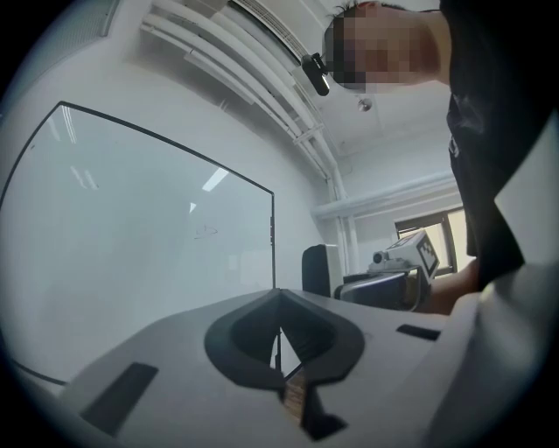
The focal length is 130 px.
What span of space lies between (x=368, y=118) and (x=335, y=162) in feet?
3.163

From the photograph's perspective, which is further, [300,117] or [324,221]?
[324,221]

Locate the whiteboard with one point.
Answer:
[132, 235]

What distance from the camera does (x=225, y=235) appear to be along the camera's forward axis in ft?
1.738

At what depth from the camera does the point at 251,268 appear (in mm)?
598

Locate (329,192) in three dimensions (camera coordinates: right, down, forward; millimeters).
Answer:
(839, -539, 2111)

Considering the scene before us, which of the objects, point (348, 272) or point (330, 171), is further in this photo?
point (330, 171)

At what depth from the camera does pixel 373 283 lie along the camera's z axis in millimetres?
124

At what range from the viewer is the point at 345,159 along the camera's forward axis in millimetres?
2109

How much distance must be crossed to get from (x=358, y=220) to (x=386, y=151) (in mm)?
1289

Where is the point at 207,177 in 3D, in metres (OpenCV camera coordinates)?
(-0.309, -0.202, 0.512)

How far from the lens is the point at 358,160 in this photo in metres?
1.976

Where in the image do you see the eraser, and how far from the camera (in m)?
(320, 269), 0.146 m

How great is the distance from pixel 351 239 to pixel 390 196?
2.691ft

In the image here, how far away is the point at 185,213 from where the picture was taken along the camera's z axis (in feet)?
1.371

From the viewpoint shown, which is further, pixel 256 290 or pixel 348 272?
pixel 348 272

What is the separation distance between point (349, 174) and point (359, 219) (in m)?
0.776

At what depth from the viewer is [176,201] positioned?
39.9cm

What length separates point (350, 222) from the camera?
1.899 meters
